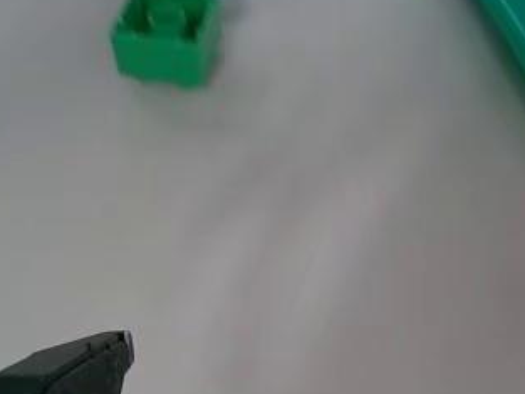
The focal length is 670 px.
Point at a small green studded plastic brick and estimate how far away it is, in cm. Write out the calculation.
Location: (166, 31)
Opposite edges: (115, 26), (216, 41)
Apparent size = sqrt((216 - 115)**2 + (41 - 26)**2) = 102 px
Physical size ~ 3.5 cm
Depth = focal length * physical size / apparent size = 670 * 3.5 / 102 = 23.0 cm
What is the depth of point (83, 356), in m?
0.084
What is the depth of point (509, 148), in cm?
23.7
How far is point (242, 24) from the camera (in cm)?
26.2
